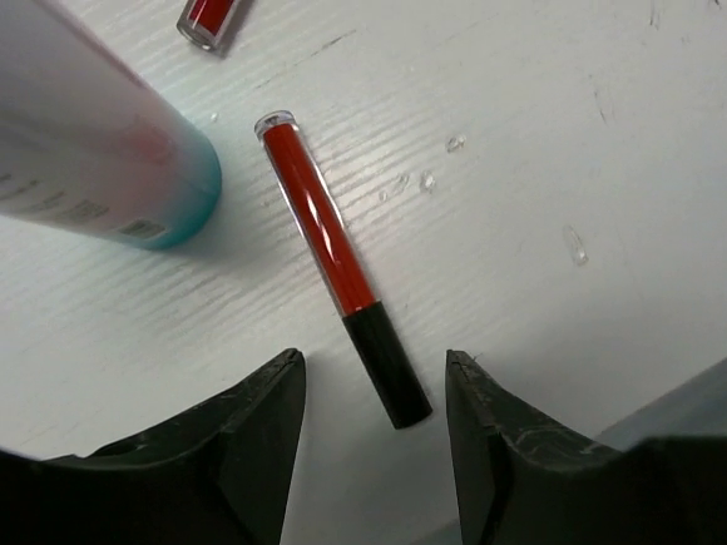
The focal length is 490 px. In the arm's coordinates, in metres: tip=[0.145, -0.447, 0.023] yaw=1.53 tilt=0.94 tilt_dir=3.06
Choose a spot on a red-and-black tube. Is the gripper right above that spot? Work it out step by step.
Red-and-black tube: at (336, 262)
Spot straight below the gripper: (373, 359)
Gap right in the picture ~ -0.012 m
Gap up in the picture ~ 0.031 m
Picture right, in the arm's axes = (cos(yaw), sin(yaw)) = (cos(1.53), sin(1.53)) = (0.041, 0.999)
Picture up, in the arm's axes = (-sin(yaw), cos(yaw)) = (-0.999, 0.041)
Move = gap right * picture right + gap up * picture up = -0.012 * (0.041, 0.999) + 0.031 * (-0.999, 0.041) = (-0.031, -0.011) m
New position = tip + move = (0.145, -0.447) + (-0.031, -0.011) = (0.114, -0.458) m
Distance to move = sqrt((-0.031)**2 + (-0.011)**2) = 0.033 m
Lined up (within 0.02 m)? 0.033 >= 0.02, so no
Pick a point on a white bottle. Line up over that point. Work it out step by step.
White bottle: at (88, 143)
Spot straight below the gripper: (373, 359)
Gap right in the picture ~ -0.056 m
Gap up in the picture ~ 0.045 m
Picture right, in the arm's axes = (cos(yaw), sin(yaw)) = (cos(1.53), sin(1.53)) = (0.041, 0.999)
Picture up, in the arm's axes = (-sin(yaw), cos(yaw)) = (-0.999, 0.041)
Move = gap right * picture right + gap up * picture up = -0.056 * (0.041, 0.999) + 0.045 * (-0.999, 0.041) = (-0.047, -0.054) m
New position = tip + move = (0.145, -0.447) + (-0.047, -0.054) = (0.098, -0.501) m
Distance to move = sqrt((-0.047)**2 + (-0.054)**2) = 0.072 m
Lined up to begin with (within 0.02 m)? 0.072 >= 0.02, so no
